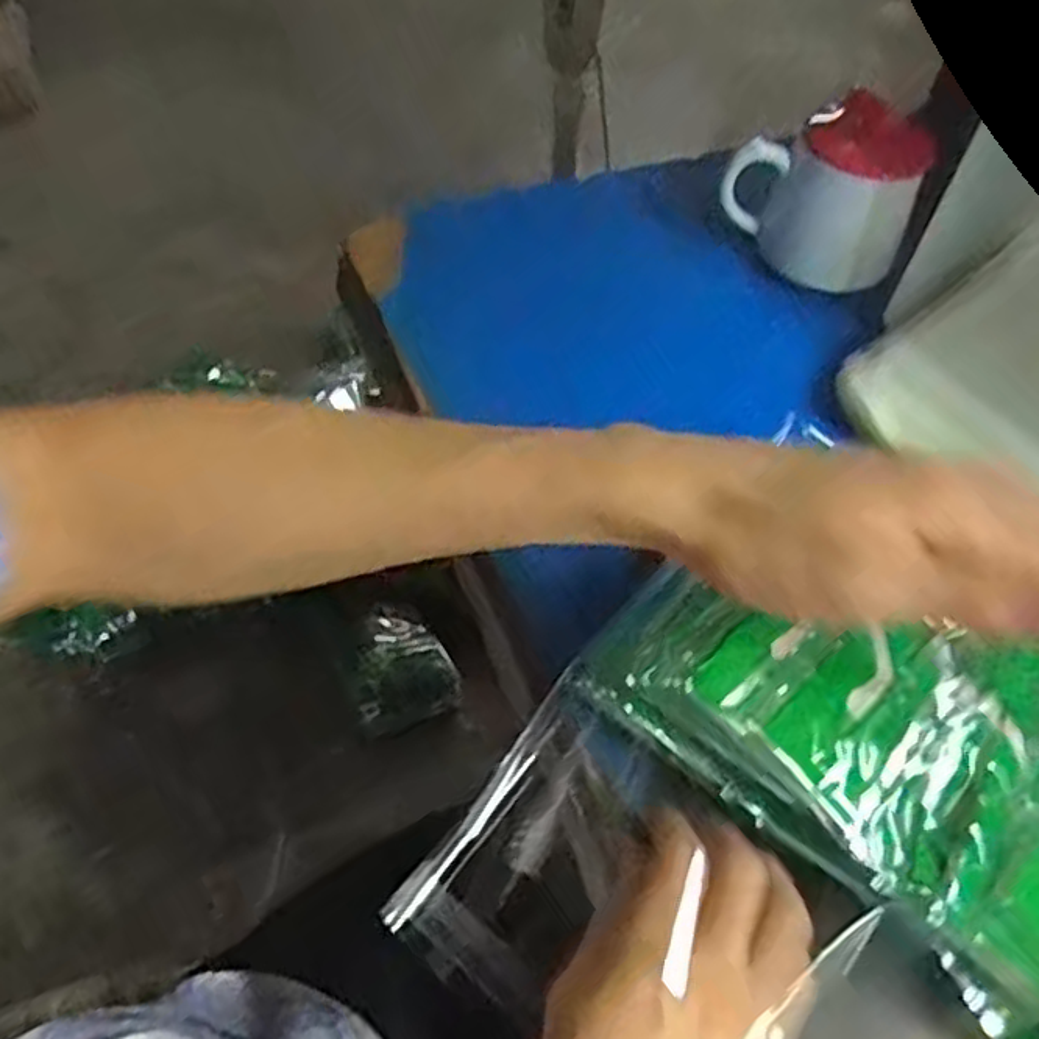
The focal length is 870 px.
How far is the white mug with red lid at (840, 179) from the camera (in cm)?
58.9
